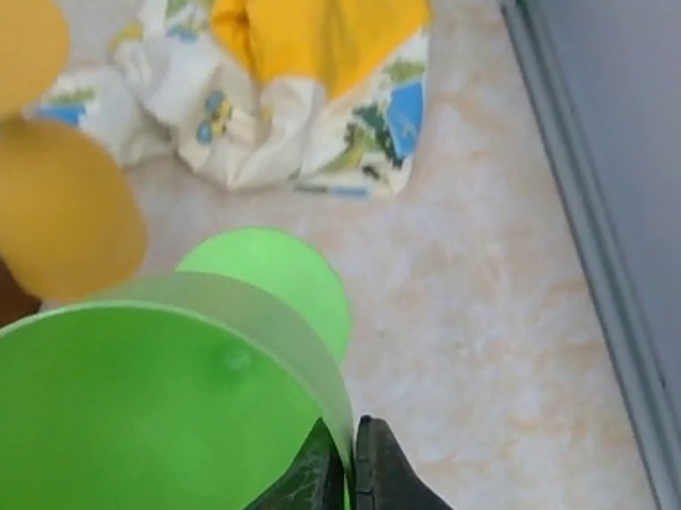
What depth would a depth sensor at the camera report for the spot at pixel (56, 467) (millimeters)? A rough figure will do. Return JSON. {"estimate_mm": 152}
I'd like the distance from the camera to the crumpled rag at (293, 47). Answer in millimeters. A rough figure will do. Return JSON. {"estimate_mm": 491}
